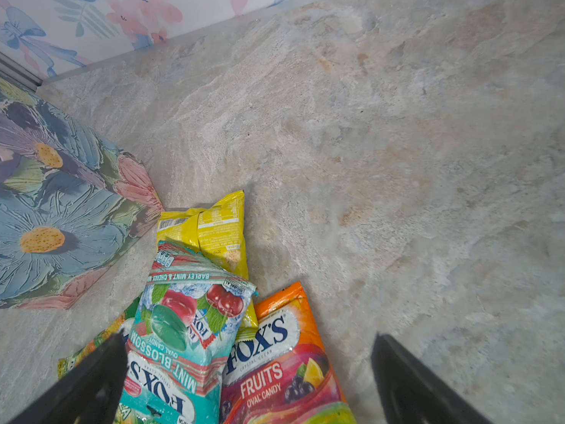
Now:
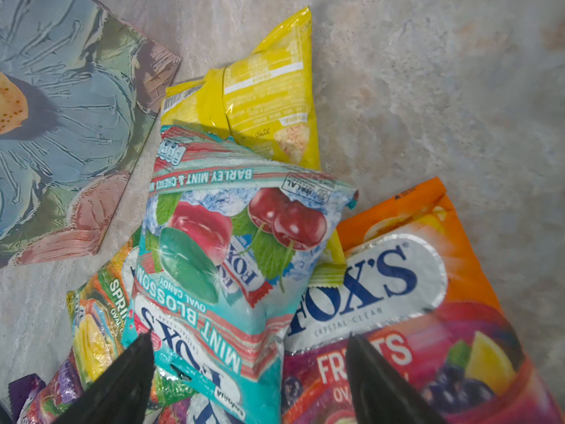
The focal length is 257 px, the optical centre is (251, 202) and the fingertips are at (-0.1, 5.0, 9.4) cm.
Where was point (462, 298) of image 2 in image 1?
[305, 341]
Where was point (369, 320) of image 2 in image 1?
[266, 357]
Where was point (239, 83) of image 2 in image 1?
[206, 224]
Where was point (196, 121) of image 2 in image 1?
[180, 240]
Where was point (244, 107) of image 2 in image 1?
[208, 237]
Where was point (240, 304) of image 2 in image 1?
[198, 348]
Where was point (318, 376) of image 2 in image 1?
[240, 395]
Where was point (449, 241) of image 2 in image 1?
[302, 313]
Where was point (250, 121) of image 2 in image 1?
[211, 245]
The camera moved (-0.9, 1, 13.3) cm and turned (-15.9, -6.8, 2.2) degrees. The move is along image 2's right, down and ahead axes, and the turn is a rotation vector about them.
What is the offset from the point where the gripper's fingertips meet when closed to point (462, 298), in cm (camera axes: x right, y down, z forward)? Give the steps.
Same point in image 1: (305, 341)
Lens distortion: small
Without the rotation = (305, 341) rotated by (15.9, 6.8, -2.2) degrees = (334, 259)
Parallax in x = 334 − 462 = -128 px
Pixels from centre = 334 − 251 = 83 px
Depth = (focal length × move right − pixels from centre × move ahead) ÷ parallax = (257 × (-0.9) − 83 × 13.3) ÷ (-128) = (-231.3 − 1103.9) ÷ (-128) = -1335.2 ÷ (-128) = 10.4 cm
Right of the camera ≈ 8.6 cm
Down from the camera ≈ 3.6 cm
Offset = (right, down, depth) − fingertips = (8.6, 3.6, 10.4) − (-0.1, 5.0, 9.4) = (8.7, -1.4, 1.0) cm
Between the fingers? no
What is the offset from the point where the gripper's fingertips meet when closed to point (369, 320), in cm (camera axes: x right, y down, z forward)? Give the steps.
Same point in image 1: (266, 357)
Lens distortion: small
Without the rotation = (266, 357) rotated by (15.9, 6.8, -2.2) degrees = (298, 272)
Parallax in x = 298 − 369 = -71 px
Pixels from centre = 298 − 251 = 47 px
Depth = (focal length × move right − pixels from centre × move ahead) ÷ parallax = (257 × (-0.9) − 47 × 13.3) ÷ (-71) = (-231.3 − 625.1) ÷ (-71) = -856.4 ÷ (-71) = 12.1 cm
Right of the camera ≈ 5.6 cm
Down from the camera ≈ 5.2 cm
Offset = (right, down, depth) − fingertips = (5.6, 5.2, 12.1) − (-0.1, 5.0, 9.4) = (5.7, 0.2, 2.7) cm
Between the fingers? no
